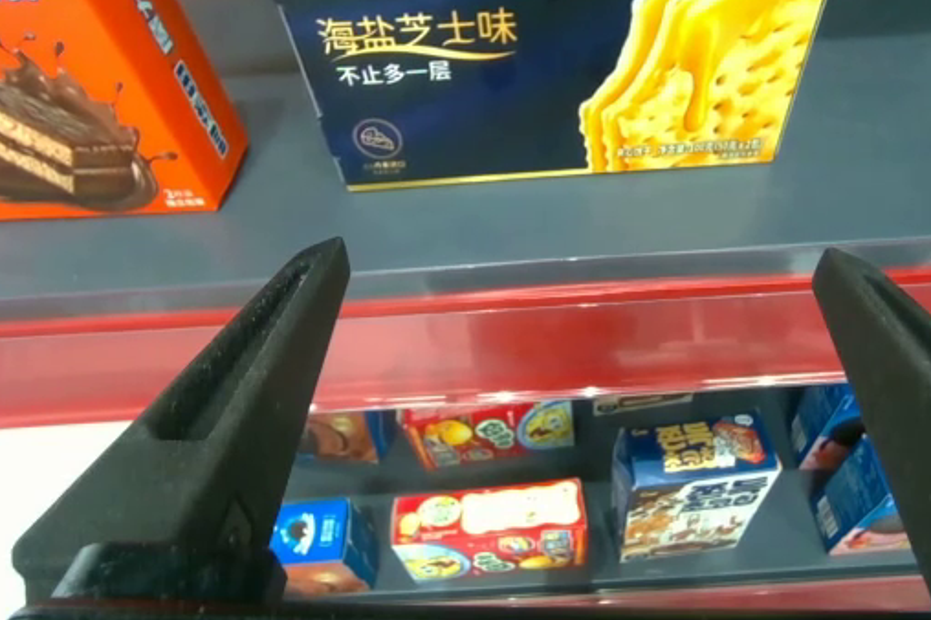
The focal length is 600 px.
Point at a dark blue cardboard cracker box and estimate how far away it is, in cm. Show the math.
Pixel: (561, 63)
Edge pixels: (305, 76), (799, 76)
Span in the image = 799 - 305 = 494 px
Real span ≈ 19.9 cm
Depth = focal length * real span / span in the image = 600 * 19.9 / 494 = 24.2 cm
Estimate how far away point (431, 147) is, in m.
0.266
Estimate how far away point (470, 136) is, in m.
0.263
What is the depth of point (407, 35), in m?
0.228
